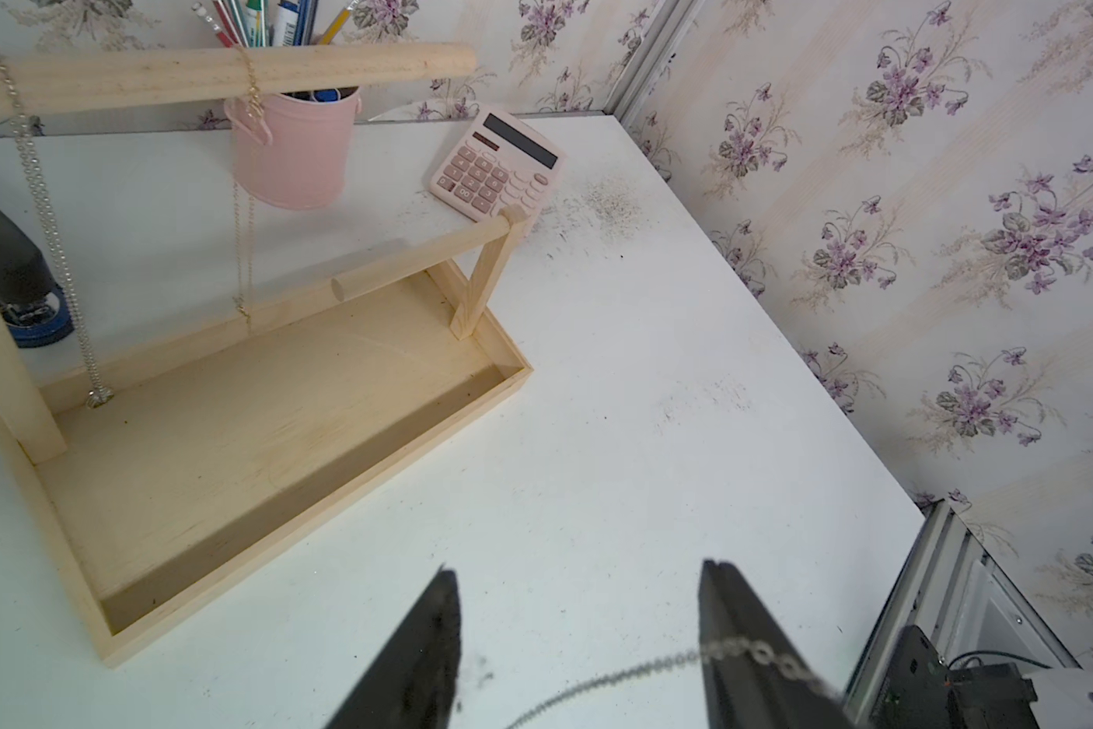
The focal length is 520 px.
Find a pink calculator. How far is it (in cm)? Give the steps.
Position in the image: (499, 173)
Opposite edges: (454, 144), (545, 200)
Apparent size = √((545 − 454)² + (200 − 144)²) = 107 px
Real size ≈ 12.0 cm
Depth = focal length × real size ÷ apparent size = 520 × 12.0 ÷ 107 = 58.3 cm
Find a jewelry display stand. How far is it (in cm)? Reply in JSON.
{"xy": [258, 449], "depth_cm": 35.9}
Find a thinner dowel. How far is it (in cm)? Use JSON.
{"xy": [419, 258], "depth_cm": 33.1}
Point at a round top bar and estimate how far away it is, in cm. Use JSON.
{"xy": [176, 75], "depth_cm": 19.9}
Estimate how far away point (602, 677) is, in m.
0.38
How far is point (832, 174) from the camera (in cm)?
71.7
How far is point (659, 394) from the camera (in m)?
0.57
